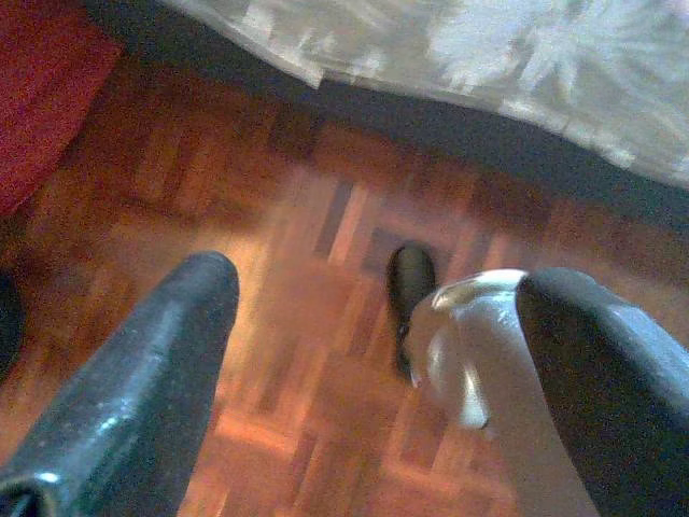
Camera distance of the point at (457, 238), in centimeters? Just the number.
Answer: 66.5
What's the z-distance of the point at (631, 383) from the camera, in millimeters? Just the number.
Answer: 63
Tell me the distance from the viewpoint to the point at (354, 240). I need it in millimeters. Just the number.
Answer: 665
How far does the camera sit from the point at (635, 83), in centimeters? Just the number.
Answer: 31.0
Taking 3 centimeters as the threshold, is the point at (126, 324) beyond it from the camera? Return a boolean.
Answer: true
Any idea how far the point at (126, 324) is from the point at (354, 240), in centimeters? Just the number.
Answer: 60.1
